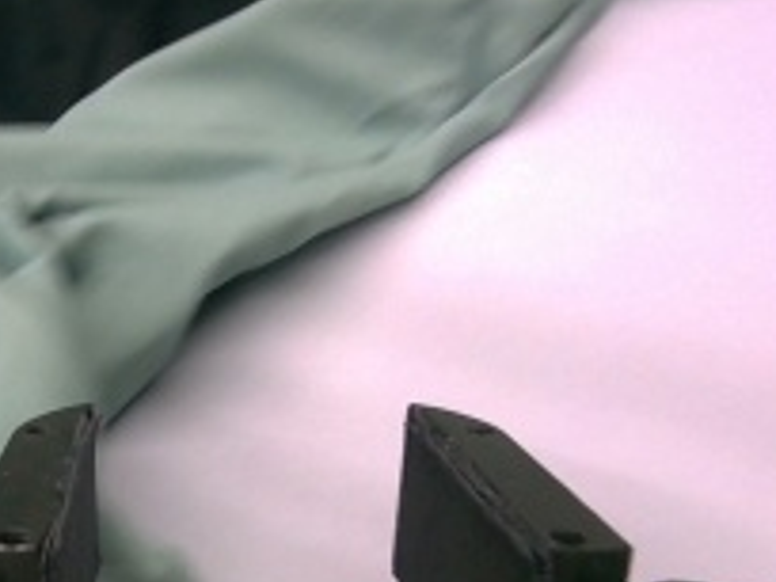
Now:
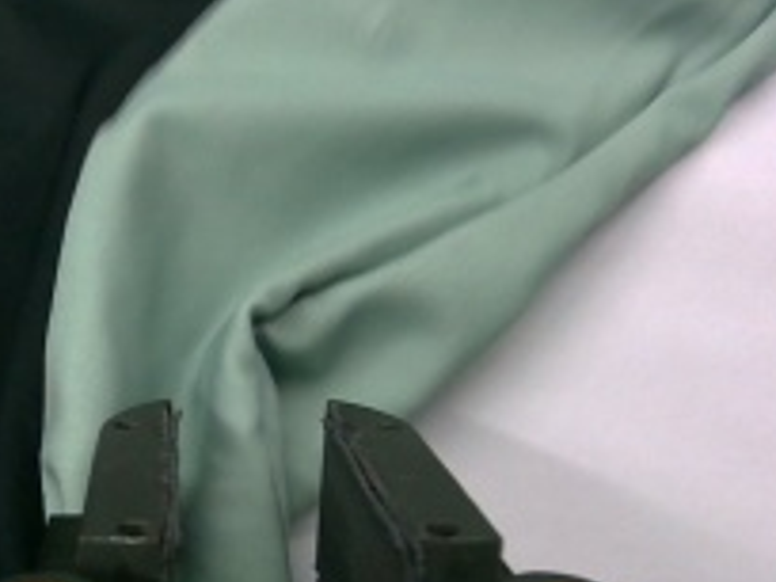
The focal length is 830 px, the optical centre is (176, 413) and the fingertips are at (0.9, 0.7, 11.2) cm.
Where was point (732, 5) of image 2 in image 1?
[423, 105]
